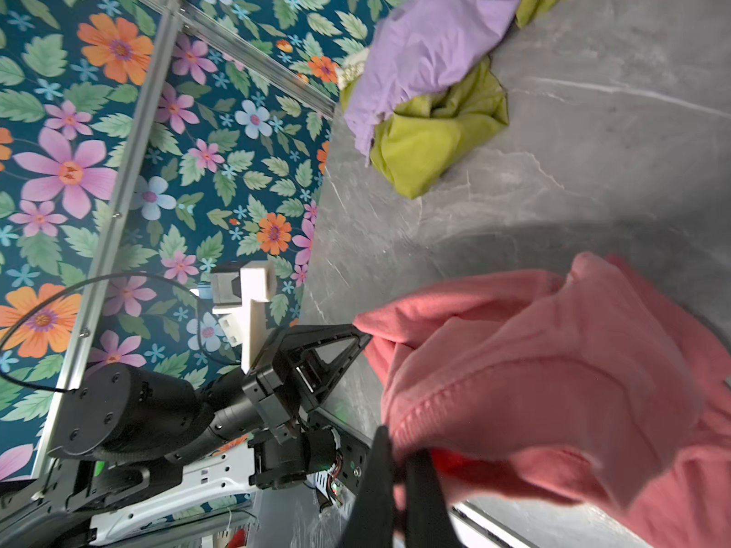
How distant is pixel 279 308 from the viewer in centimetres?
87.0

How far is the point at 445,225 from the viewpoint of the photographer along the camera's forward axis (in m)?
0.47

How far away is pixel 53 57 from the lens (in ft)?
1.97

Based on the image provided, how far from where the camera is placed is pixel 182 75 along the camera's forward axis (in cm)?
71.9

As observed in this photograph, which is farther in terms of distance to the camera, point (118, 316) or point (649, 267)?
point (118, 316)

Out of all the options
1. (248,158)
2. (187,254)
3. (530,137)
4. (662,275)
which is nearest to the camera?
(662,275)

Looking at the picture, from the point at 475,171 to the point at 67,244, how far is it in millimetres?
742

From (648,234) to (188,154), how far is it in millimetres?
845

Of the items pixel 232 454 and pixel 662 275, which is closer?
pixel 662 275

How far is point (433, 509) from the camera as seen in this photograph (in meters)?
0.06

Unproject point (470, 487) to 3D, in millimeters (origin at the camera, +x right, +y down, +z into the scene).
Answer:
(31, 58, 88)

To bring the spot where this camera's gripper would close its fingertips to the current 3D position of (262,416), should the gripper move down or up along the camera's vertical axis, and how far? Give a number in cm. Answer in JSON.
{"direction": "down", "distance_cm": 7.0}

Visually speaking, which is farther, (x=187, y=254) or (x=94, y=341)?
(x=187, y=254)

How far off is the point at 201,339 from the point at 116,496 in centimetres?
48.0

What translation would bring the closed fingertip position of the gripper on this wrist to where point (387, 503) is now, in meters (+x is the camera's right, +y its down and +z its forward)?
(-0.003, -0.003, -0.030)

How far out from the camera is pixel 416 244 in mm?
517

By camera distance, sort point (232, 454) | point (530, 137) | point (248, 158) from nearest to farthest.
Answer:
1. point (530, 137)
2. point (232, 454)
3. point (248, 158)

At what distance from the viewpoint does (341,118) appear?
2.703 ft

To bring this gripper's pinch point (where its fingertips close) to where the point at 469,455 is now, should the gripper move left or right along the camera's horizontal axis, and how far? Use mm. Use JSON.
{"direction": "right", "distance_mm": 20}

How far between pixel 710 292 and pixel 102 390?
50.2cm

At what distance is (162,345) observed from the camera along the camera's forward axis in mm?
717

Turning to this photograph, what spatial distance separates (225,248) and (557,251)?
72.1 cm

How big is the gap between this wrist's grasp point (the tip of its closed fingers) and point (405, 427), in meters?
0.02

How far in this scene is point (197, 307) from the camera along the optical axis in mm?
757

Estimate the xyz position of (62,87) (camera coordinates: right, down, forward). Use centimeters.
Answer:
(-55.1, -32.1, 61.0)

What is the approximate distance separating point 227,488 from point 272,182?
2.122 feet

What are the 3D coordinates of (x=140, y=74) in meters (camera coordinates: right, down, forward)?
(-0.463, -0.389, 0.674)
